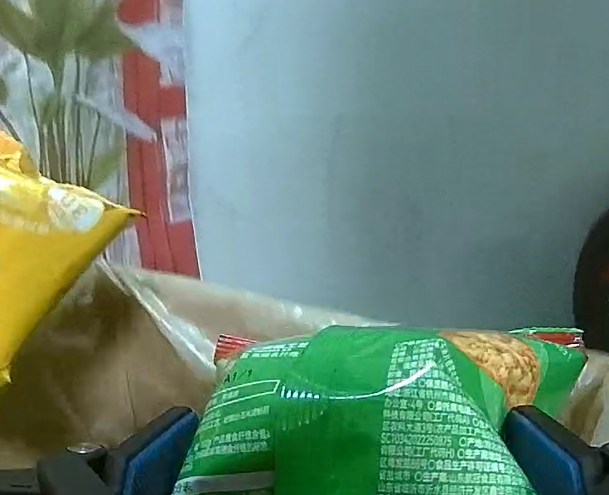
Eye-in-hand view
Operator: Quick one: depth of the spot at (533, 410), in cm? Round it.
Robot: Roughly 12 cm.
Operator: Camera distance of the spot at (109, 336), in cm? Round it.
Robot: Roughly 32 cm.
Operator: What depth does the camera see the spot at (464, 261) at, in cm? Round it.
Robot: Roughly 136 cm.
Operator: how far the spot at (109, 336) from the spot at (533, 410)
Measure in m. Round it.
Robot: Roughly 0.26 m.
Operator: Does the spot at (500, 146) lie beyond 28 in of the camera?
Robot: Yes.
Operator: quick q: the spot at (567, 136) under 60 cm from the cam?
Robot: No.
